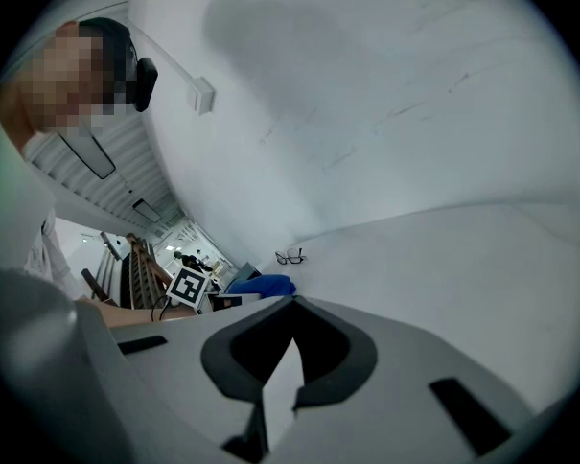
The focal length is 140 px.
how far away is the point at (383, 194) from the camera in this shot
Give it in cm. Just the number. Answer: 25
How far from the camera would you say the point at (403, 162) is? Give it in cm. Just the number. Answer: 19
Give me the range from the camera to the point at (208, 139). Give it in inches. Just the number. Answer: 18
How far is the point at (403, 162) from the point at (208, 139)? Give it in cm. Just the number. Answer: 62
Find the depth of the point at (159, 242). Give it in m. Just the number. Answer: 3.32
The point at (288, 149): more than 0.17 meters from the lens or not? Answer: yes
